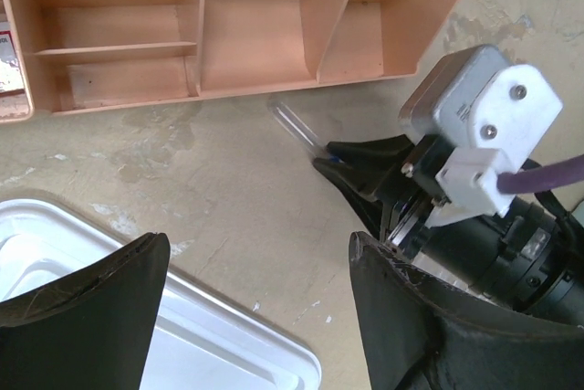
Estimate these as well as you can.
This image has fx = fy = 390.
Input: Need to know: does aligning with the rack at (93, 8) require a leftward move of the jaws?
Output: yes
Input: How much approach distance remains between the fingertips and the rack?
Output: 14.6 cm more.
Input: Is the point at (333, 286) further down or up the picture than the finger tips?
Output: The point at (333, 286) is further down in the picture.
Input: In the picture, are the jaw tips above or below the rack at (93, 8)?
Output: In the picture, the jaw tips are below the rack at (93, 8).
